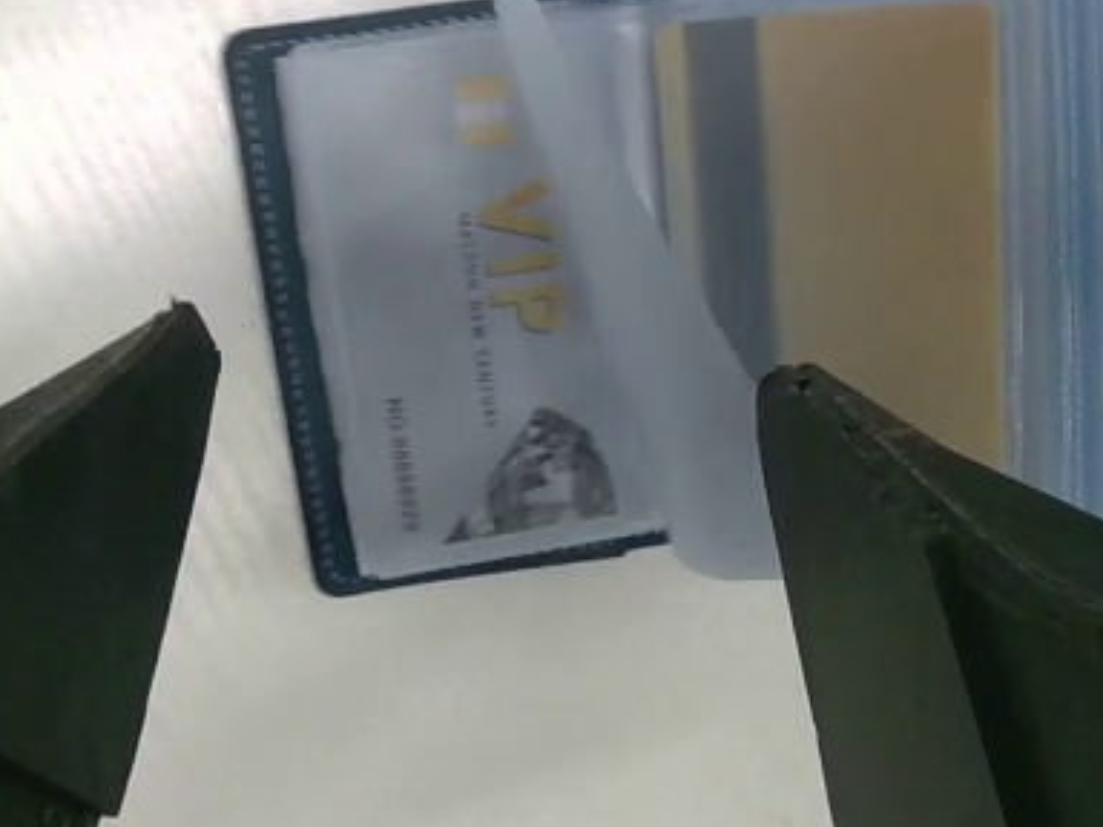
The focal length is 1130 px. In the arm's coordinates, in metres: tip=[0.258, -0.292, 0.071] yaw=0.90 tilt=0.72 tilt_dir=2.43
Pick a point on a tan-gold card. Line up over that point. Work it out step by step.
Tan-gold card: at (834, 156)
Spot straight below the gripper: (479, 315)
Offset right in the image ≈ 0.054 m
Offset up in the image ≈ 0.028 m
Image right, in the arm's axes = (cos(yaw), sin(yaw)) = (cos(0.90), sin(0.90)) = (0.622, 0.783)
Image up, in the arm's axes = (-sin(yaw), cos(yaw)) = (-0.783, 0.622)
Move = offset right × image right + offset up × image up = 0.054 × (0.622, 0.783) + 0.028 × (-0.783, 0.622) = (0.012, 0.060) m
Target = tip + move = (0.258, -0.292) + (0.012, 0.060) = (0.270, -0.232) m
Distance to move = √(0.012² + 0.060²) = 0.061 m
Lined up to begin with (within 0.02 m)? 0.061 ≥ 0.02, so no
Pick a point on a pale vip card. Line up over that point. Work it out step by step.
Pale vip card: at (489, 449)
Spot straight below the gripper: (479, 315)
Offset right in the image ≈ 0.001 m
Offset up in the image ≈ -0.026 m
Image right, in the arm's axes = (cos(yaw), sin(yaw)) = (cos(0.90), sin(0.90)) = (0.622, 0.783)
Image up, in the arm's axes = (-sin(yaw), cos(yaw)) = (-0.783, 0.622)
Move = offset right × image right + offset up × image up = 0.001 × (0.622, 0.783) + (-0.026) × (-0.783, 0.622) = (0.021, -0.015) m
Target = tip + move = (0.258, -0.292) + (0.021, -0.015) = (0.279, -0.307) m
Distance to move = √(0.021² + (-0.015)²) = 0.026 m
Lined up to begin with (within 0.02 m)? 0.026 ≥ 0.02, so no
